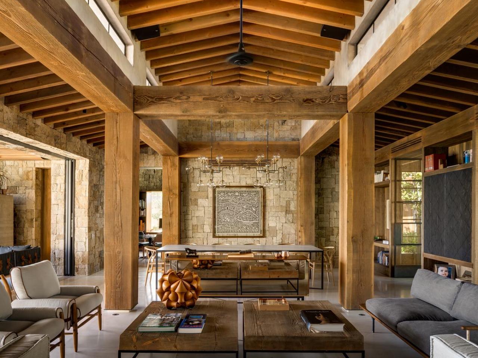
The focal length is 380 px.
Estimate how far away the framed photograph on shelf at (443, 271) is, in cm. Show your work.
Opposite edges: (433, 270), (455, 272)
Physical size ≈ 38.8 cm
Size in pixels = √((455 - 433)² + (272 - 270)²) = 22 px
Distance from the camera = focal length · physical size / size in pixels = 380 · 38.8 / 22 = 670.2 cm
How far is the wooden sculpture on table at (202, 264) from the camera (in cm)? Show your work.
Opposite edges: (192, 264), (213, 264)
Physical size ≈ 33.4 cm
Size in pixels = 213 - 192 = 21 px
Distance from the camera = focal length · physical size / size in pixels = 380 · 33.4 / 21 = 604.4 cm
